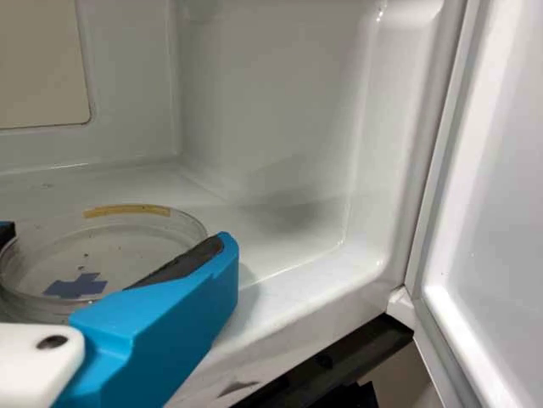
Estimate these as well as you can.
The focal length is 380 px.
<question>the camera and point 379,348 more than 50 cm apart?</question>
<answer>No</answer>
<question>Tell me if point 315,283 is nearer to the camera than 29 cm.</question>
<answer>Yes</answer>
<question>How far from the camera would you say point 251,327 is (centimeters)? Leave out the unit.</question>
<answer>18</answer>
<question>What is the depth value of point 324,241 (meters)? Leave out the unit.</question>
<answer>0.25</answer>
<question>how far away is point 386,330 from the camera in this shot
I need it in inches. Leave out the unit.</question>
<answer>10</answer>
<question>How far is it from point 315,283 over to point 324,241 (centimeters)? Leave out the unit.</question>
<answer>5</answer>
